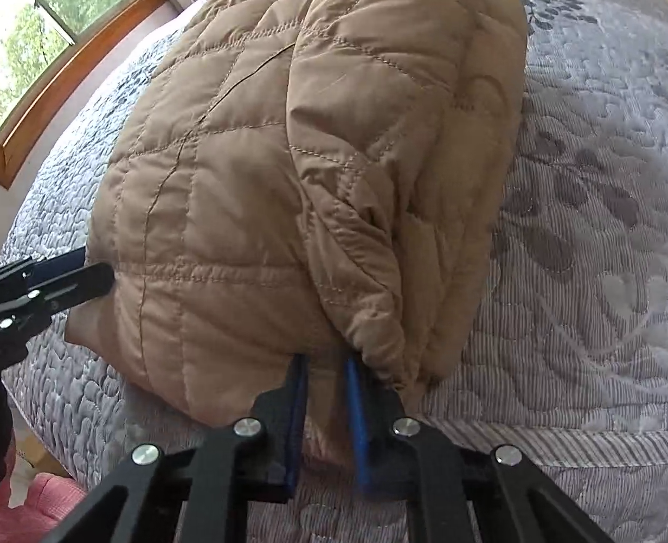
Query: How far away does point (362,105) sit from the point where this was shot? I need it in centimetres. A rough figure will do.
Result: Looks like 10 centimetres.
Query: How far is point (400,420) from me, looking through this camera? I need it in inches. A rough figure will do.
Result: Estimated at 3 inches.
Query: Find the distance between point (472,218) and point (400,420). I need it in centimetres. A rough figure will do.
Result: approx 9 centimetres
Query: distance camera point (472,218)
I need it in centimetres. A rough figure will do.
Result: It's about 13 centimetres away.
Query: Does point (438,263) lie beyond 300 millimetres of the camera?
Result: No
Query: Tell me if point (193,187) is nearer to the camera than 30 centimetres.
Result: Yes
